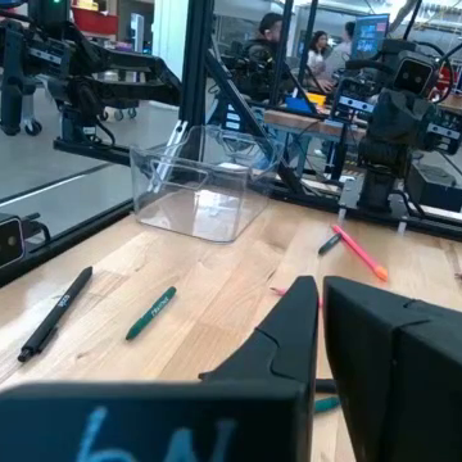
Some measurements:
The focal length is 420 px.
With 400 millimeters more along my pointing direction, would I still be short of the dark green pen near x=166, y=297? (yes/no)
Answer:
No.
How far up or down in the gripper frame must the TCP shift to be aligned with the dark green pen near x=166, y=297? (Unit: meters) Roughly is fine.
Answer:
Down by 0.15 meters.
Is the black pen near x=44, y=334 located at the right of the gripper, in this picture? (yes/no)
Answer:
No.
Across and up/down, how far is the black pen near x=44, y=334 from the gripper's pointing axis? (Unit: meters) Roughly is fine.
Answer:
Left by 0.21 meters, down by 0.14 meters.
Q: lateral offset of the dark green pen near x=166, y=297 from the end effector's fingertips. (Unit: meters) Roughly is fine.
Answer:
Left by 0.13 meters.
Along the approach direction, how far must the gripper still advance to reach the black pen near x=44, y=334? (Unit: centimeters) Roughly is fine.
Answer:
19 centimeters.
